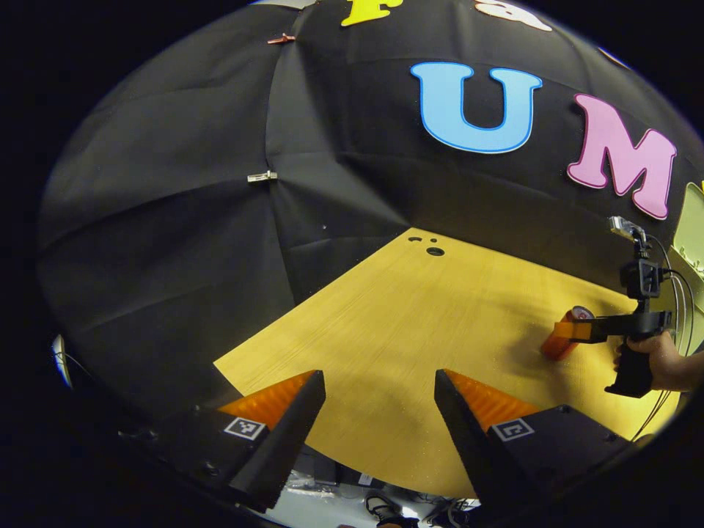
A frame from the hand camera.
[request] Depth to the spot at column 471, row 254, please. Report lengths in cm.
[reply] 66.4 cm
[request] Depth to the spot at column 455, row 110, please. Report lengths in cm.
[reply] 44.0 cm
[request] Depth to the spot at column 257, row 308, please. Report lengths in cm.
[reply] 74.9 cm
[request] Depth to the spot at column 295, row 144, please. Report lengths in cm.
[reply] 64.7 cm
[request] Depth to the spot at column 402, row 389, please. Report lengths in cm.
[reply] 28.4 cm
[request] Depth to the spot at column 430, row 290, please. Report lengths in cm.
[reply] 50.6 cm
